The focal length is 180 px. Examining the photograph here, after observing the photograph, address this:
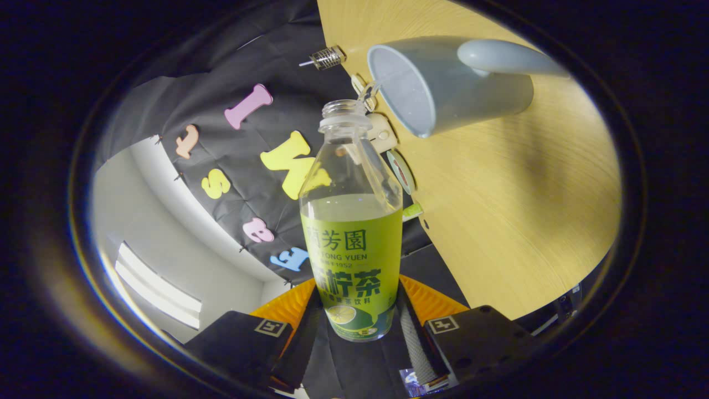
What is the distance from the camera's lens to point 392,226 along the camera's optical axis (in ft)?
0.304

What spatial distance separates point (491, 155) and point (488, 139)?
0.083ft

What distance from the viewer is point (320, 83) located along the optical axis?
1.959 ft

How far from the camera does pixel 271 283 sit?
6.187 ft

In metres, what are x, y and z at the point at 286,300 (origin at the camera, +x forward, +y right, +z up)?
(0.091, -0.047, -0.072)

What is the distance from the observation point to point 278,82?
56.3 centimetres

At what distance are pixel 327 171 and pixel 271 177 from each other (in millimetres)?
935

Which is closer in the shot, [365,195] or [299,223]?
[365,195]

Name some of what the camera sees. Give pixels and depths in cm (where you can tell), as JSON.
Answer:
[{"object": "pale blue cup", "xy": [443, 83], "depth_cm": 5.4}, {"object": "cream block", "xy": [382, 132], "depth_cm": 47.4}, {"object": "green tag", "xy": [412, 210]}, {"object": "uncapped clear bottle", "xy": [352, 233]}, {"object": "wooden table", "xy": [515, 221]}, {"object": "round coaster", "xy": [401, 170]}]

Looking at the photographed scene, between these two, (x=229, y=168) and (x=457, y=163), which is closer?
(x=457, y=163)

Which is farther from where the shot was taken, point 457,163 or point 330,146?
point 457,163

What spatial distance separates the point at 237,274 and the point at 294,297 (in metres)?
2.386

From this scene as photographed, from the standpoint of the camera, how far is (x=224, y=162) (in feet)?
2.624

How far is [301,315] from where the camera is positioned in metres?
0.077

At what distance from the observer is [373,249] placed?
88mm

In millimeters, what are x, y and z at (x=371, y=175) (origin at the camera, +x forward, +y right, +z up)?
(89, 6, 16)

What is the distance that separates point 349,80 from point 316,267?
0.827 meters

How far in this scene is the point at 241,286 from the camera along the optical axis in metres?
1.676
